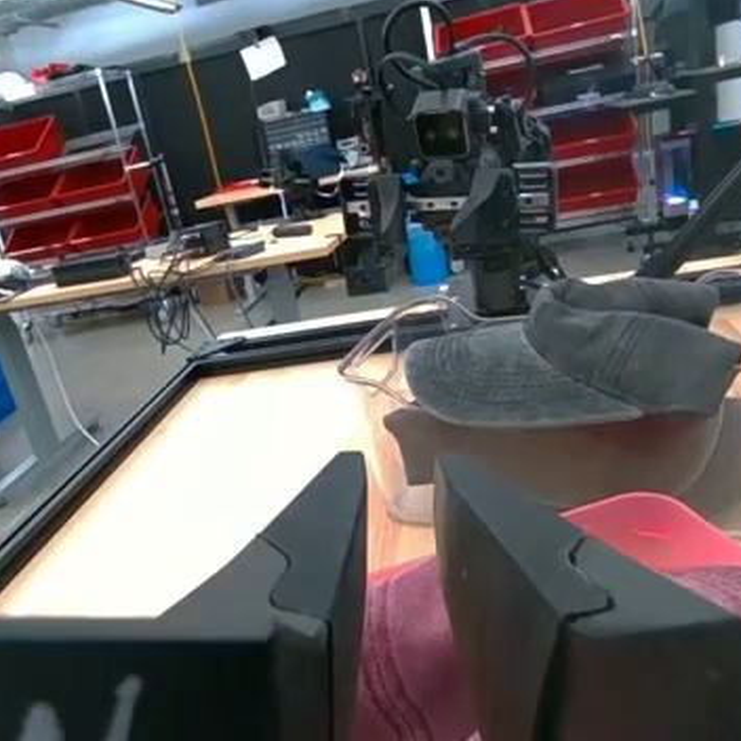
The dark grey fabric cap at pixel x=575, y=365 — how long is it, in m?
0.180 meters
